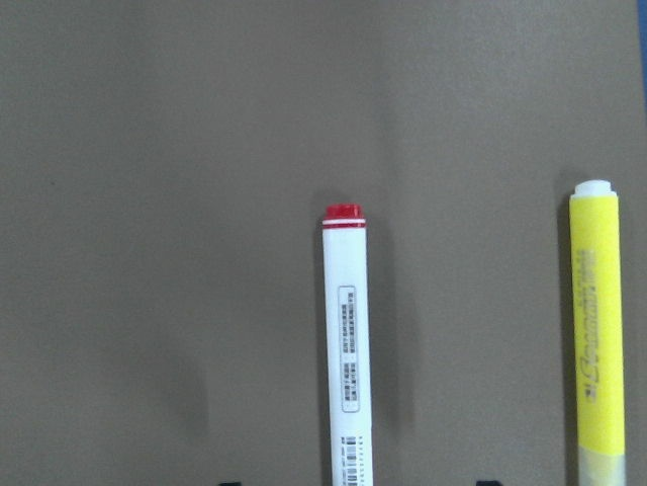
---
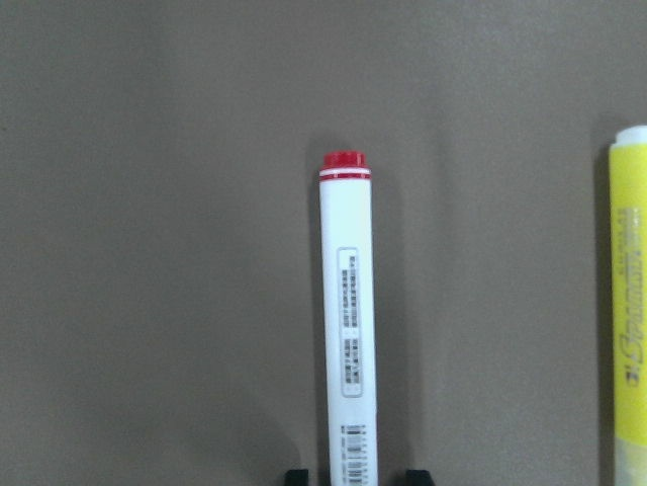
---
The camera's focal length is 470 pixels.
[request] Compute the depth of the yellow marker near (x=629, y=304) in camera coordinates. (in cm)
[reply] Roughly 14.9 cm.
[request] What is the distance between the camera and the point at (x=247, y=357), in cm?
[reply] Roughly 15.6 cm.
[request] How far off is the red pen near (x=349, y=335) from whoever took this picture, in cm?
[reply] Roughly 14.3 cm.
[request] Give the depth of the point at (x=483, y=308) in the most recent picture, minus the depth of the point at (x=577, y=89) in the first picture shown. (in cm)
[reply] -2.6 cm.
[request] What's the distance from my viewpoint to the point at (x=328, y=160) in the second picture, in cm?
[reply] Roughly 14.6 cm.
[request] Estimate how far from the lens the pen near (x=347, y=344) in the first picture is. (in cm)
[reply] Roughly 16.9 cm.
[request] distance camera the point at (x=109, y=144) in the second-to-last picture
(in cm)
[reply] Roughly 18.2 cm.
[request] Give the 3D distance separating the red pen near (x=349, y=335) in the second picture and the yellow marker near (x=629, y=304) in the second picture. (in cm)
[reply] Roughly 9.0 cm.
